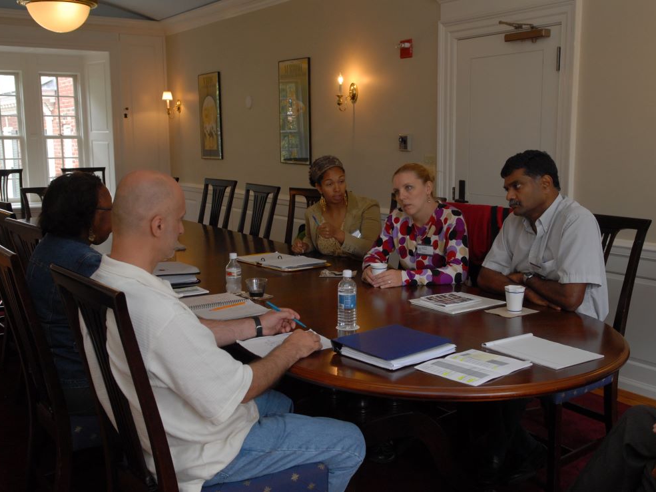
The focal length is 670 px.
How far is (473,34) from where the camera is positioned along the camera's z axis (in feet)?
13.9

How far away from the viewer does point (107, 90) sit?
7993 mm

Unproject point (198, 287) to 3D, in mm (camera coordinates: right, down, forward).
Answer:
(-537, 174, 2762)

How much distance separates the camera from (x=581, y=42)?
364cm

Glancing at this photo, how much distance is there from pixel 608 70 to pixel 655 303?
1254 millimetres

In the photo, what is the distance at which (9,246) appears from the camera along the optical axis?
3.15 m

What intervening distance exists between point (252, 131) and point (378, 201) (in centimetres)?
211

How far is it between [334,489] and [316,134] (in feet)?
14.4

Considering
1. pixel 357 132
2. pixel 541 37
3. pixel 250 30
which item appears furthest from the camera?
pixel 250 30

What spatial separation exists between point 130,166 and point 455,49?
196 inches

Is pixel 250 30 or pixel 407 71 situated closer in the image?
pixel 407 71

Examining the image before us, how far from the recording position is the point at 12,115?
8.21m

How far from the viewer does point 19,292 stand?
1.99 meters

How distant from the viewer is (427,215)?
297 centimetres

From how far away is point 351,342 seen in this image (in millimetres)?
1854

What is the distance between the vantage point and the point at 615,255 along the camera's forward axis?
3617 mm

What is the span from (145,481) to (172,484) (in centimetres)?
11

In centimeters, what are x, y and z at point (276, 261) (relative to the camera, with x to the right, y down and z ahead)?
(-26, 8, 331)

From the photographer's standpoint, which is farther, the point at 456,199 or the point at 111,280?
the point at 456,199

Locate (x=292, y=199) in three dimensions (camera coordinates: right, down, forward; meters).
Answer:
(-0.24, -0.31, 4.37)

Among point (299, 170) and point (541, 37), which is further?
point (299, 170)

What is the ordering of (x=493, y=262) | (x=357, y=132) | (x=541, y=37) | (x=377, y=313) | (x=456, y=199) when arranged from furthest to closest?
(x=357, y=132), (x=456, y=199), (x=541, y=37), (x=493, y=262), (x=377, y=313)

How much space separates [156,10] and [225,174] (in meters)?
2.11
